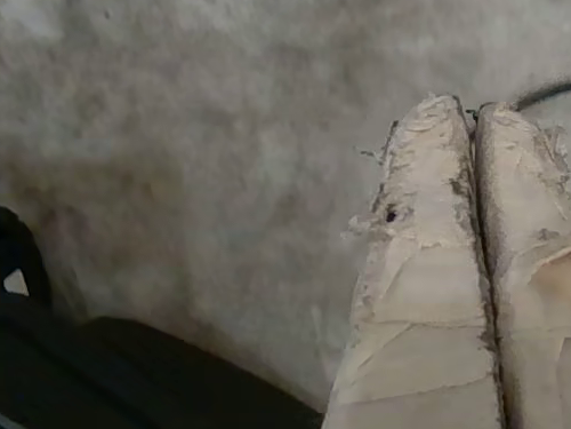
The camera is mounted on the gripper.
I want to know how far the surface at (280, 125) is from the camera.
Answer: Roughly 50.9 cm.
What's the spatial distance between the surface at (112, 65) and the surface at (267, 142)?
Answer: About 11.7 cm, straight-line.
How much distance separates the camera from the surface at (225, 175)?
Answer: Its depth is about 52.9 cm.
